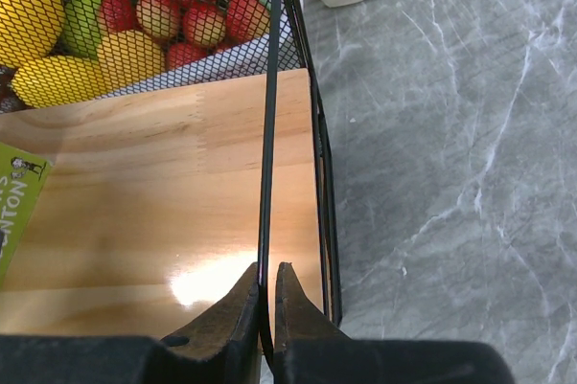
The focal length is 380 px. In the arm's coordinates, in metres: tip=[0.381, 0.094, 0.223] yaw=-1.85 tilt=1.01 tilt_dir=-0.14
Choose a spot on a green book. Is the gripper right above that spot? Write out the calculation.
Green book: at (7, 175)
Where the gripper would land: (327, 273)
Error right in the image ≈ -0.161 m
Error up in the image ≈ 0.054 m
Image right, in the arm's axes = (cos(yaw), sin(yaw)) = (cos(-1.85), sin(-1.85)) = (-0.276, -0.961)
Image up, in the arm's axes = (-sin(yaw), cos(yaw)) = (0.961, -0.276)
Move = error right · image right + error up · image up = -0.161 · (-0.276, -0.961) + 0.054 · (0.961, -0.276) = (0.096, 0.140) m
Target = tip + move = (0.381, 0.094) + (0.096, 0.140) = (0.477, 0.234) m
Distance to move = √(0.096² + 0.140²) = 0.170 m
Lined up (within 0.02 m)? 0.170 ≥ 0.02, so no
